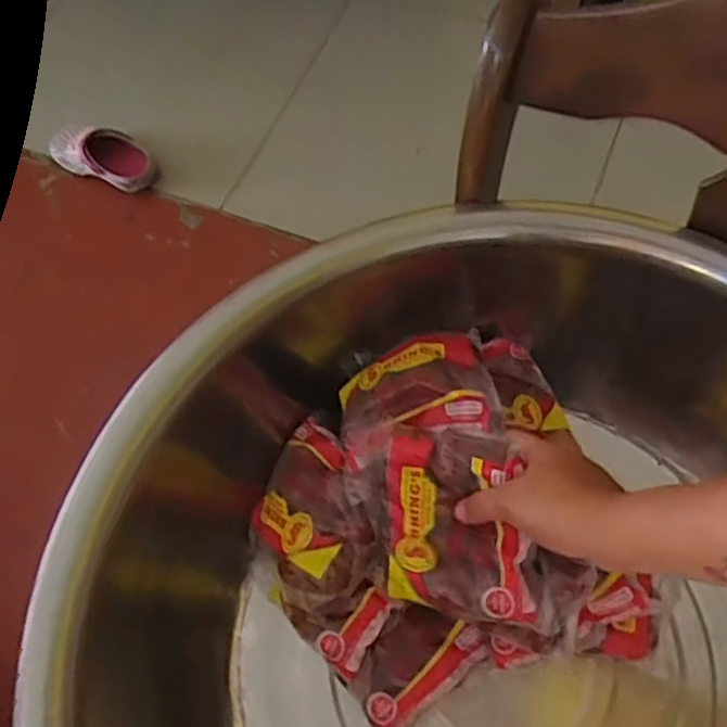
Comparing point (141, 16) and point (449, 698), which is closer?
point (449, 698)

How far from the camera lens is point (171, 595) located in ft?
2.110

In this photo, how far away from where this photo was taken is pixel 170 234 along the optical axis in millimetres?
1250

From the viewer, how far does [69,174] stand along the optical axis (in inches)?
52.58

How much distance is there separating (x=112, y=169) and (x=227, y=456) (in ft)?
2.698

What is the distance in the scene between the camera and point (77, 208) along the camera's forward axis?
131.3 centimetres

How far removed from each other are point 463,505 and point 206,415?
9.50 inches

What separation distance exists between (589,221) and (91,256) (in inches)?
38.47

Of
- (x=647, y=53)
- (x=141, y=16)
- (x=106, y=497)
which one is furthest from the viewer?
(x=141, y=16)

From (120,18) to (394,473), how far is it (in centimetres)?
116.6

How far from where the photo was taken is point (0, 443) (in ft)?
3.805

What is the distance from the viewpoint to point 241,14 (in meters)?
1.337

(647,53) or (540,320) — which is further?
(540,320)

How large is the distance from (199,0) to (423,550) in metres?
1.138

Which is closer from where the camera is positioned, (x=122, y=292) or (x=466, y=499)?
(x=466, y=499)

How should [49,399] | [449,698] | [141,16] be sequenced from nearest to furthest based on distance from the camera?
[449,698] < [49,399] < [141,16]

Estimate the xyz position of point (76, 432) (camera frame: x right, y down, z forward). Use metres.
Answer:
(-0.444, 0.106, 1.125)

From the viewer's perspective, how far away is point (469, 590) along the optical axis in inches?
20.22

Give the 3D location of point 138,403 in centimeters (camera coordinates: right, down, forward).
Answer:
(-15.2, 2.7, 49.0)

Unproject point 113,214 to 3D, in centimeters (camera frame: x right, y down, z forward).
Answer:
(-44.3, -26.4, 129.0)

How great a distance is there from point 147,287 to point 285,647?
2.605 ft

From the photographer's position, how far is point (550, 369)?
0.631 m

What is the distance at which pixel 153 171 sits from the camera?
1.277 meters
